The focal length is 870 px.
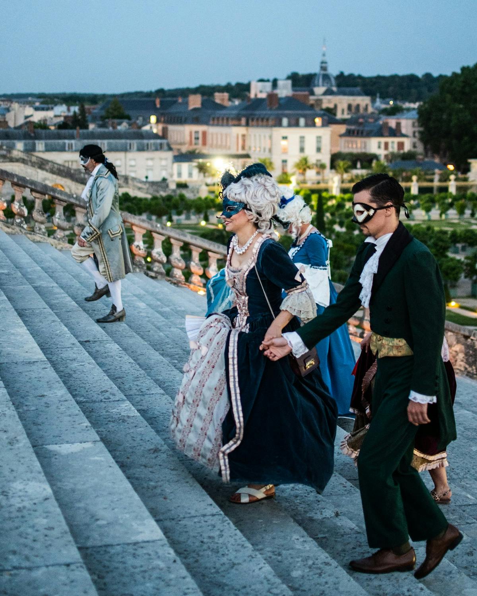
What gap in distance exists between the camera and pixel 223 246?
991cm

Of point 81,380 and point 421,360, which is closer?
point 421,360

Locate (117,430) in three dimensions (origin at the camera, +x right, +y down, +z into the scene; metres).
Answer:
(-0.57, 0.62, 4.08)

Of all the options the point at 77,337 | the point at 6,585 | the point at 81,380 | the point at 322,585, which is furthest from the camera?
the point at 77,337

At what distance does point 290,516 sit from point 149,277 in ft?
22.4

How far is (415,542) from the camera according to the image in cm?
366

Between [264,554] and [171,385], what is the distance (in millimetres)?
2067

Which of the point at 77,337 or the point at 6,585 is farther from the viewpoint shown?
the point at 77,337

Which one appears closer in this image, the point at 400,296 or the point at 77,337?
the point at 400,296

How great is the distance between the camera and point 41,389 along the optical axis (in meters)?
4.16

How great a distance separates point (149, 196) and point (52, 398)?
148 ft

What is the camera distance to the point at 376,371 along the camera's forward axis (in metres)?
3.71

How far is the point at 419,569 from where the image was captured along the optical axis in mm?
3201

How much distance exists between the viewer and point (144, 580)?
2621 millimetres

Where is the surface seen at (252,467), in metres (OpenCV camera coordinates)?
(0.06, 0.69, 3.53)

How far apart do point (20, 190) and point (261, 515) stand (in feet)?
25.4

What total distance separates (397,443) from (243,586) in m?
0.75

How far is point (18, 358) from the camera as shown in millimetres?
4605

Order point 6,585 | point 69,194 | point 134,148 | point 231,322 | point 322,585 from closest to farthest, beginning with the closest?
point 6,585 → point 322,585 → point 231,322 → point 69,194 → point 134,148

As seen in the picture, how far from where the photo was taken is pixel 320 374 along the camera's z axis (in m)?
3.85

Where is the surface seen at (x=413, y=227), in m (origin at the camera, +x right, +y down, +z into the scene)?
(7.66, -3.07, 37.91)

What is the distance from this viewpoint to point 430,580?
3250mm

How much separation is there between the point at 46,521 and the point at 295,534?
106 centimetres
